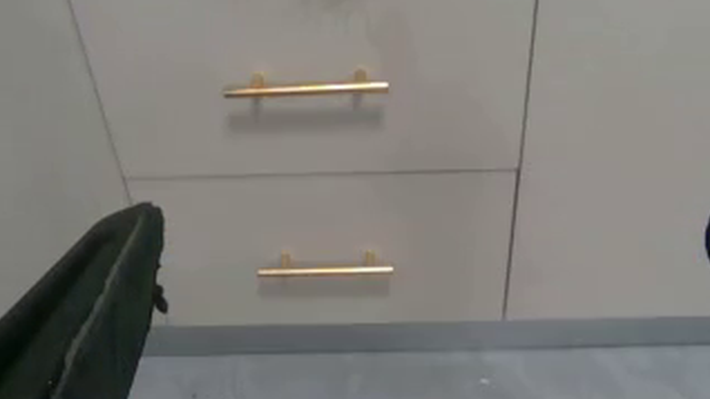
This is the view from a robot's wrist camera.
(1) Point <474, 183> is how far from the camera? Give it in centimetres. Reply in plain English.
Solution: The camera sees point <474, 183> at a depth of 79.2 centimetres.
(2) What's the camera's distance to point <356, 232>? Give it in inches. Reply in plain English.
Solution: Point <356, 232> is at a depth of 32.7 inches.
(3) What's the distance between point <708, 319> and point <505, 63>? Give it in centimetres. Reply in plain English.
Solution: The 3D distance between point <708, 319> and point <505, 63> comes to 49.2 centimetres.
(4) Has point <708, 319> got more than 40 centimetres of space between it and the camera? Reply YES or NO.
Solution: YES.
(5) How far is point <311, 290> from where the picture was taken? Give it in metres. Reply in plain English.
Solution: From where the picture was taken, point <311, 290> is about 0.891 metres away.
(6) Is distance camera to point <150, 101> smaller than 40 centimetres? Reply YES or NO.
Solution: NO.
